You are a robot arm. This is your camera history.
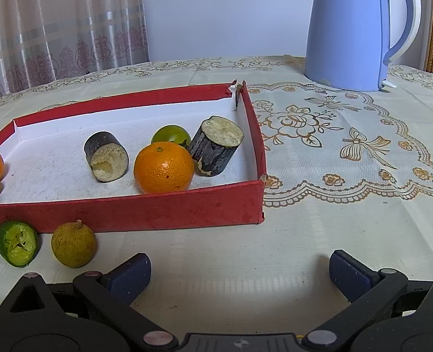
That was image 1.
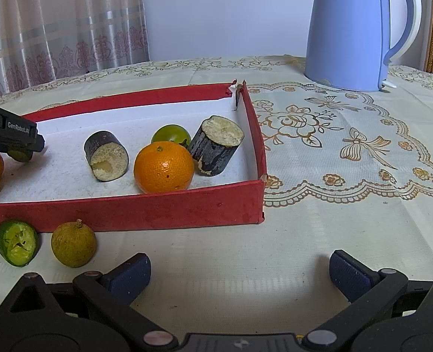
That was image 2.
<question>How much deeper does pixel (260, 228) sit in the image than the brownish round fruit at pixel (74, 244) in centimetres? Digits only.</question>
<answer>2.8</answer>
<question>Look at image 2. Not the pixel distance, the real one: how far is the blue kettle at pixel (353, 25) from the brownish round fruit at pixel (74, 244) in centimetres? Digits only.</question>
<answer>45.9</answer>
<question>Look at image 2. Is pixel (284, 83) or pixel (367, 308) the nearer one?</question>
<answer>pixel (367, 308)</answer>
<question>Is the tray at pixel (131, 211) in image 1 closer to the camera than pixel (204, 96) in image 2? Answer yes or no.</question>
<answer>yes</answer>
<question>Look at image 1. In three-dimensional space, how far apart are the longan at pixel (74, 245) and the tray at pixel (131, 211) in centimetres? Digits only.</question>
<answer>4.2</answer>
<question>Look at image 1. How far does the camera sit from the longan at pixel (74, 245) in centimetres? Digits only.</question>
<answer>14.7</answer>
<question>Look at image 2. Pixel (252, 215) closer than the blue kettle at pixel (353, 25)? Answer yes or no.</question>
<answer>yes</answer>
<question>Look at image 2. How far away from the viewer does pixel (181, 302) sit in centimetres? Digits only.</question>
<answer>13.5</answer>
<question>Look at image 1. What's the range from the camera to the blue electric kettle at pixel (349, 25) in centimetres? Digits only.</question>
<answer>35.8</answer>
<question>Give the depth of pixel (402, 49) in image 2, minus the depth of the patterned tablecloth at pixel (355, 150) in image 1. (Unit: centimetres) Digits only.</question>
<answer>9.7</answer>
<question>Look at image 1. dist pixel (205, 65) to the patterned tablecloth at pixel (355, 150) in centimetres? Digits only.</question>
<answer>39.3</answer>
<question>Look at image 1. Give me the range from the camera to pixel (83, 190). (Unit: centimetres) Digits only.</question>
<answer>22.0</answer>
